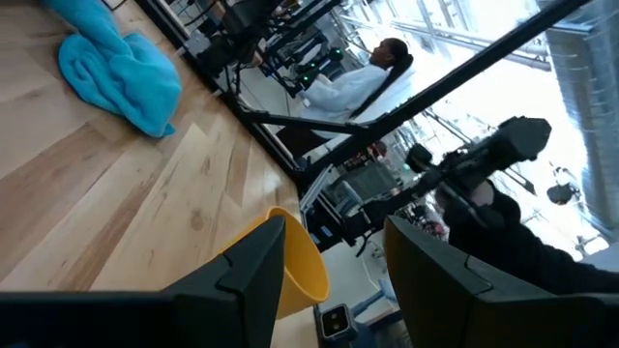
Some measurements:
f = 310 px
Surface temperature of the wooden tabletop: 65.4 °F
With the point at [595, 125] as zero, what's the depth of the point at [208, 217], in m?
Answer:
-2.20 meters
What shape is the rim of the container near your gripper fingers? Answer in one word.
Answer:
Round
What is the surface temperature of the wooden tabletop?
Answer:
The wooden tabletop's surface temperature is 65.4 °F.
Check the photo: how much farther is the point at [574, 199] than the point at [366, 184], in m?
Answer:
0.77 meters
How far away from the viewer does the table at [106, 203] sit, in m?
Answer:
0.28 meters
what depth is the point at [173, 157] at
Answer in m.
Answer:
0.41 meters
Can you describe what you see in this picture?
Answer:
Your black gripper fingers are beside a yellow container at a wooden tabletop with a blue cloth on it, while a person sits in a bright, equipment-filled workspace in the background.
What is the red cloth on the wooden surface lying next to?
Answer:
The cloth on the wooden surface is blue, not red, and it lies near the black metal frame at the edge.
